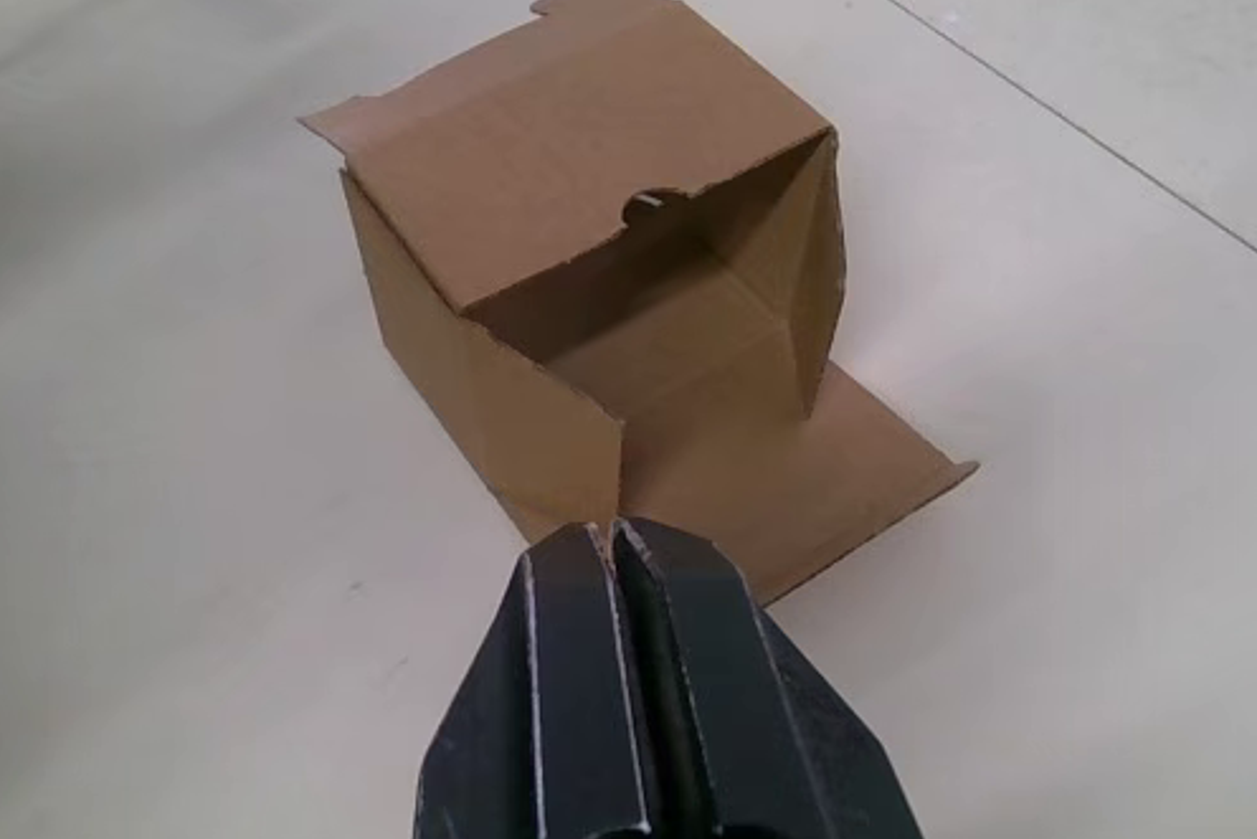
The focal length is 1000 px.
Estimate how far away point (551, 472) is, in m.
0.235
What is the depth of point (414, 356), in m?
0.266
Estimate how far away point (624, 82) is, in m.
0.240
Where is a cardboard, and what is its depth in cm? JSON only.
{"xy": [594, 204], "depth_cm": 22.0}
